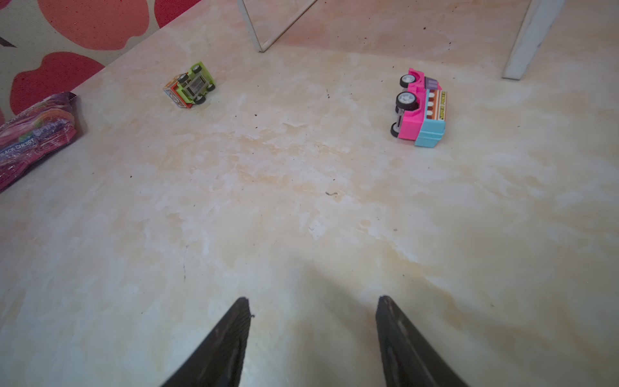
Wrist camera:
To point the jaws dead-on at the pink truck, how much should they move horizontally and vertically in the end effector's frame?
About 76 millimetres right and 71 millimetres up.
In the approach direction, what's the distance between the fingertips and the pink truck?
About 98 millimetres along the axis.
